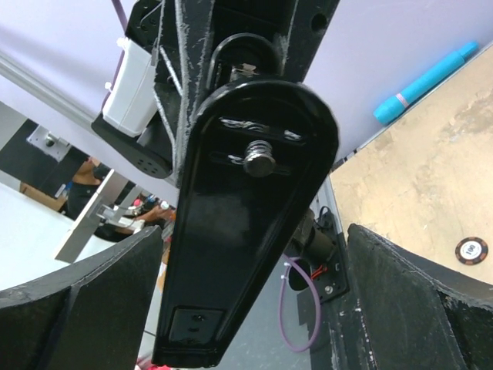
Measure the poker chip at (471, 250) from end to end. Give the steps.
True size ≈ 3.7 cm
Edges: (471, 237), (471, 264)
Apparent size = 264 − 237 = 27 px
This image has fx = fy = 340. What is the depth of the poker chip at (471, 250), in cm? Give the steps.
Distance = focal length × true size / apparent size = 340 × 3.7 / 27 = 46.6 cm
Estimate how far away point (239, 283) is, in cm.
12.0
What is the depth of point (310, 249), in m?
0.613
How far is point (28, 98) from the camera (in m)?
0.920
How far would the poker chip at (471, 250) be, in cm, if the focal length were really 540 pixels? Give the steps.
Distance = focal length × true size / apparent size = 540 × 3.7 / 27 = 74.0 cm
